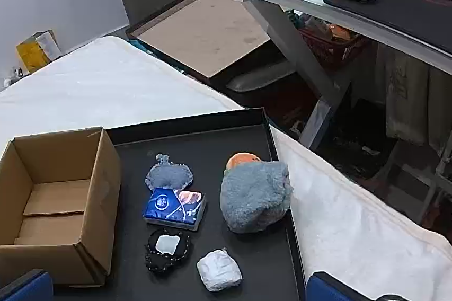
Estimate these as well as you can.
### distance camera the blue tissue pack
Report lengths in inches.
20.2 inches

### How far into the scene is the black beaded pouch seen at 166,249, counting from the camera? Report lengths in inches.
18.7 inches

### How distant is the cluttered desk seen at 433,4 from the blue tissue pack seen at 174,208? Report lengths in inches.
17.6 inches

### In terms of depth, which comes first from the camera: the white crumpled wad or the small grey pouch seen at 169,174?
the white crumpled wad

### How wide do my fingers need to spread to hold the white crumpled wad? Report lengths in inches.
1.8 inches

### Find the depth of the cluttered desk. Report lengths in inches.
16.0 inches

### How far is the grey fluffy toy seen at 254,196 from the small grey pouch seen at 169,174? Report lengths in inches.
6.0 inches

